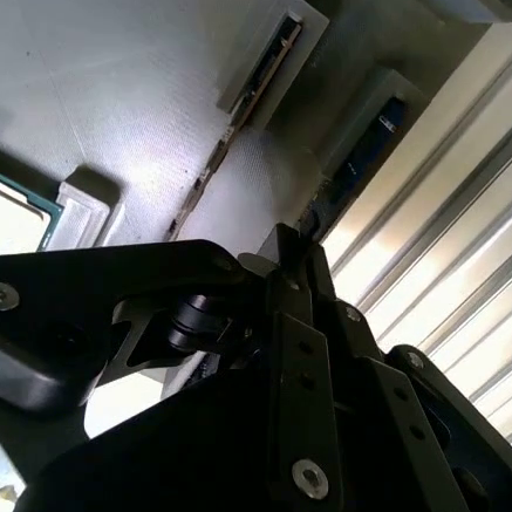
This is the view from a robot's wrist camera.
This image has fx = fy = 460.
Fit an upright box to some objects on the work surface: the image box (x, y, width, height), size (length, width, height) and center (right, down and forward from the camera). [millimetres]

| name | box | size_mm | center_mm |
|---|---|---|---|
| gray plastic holder | [316, 67, 114, 112] | [36, 16, 24] | [32, -42, 146] |

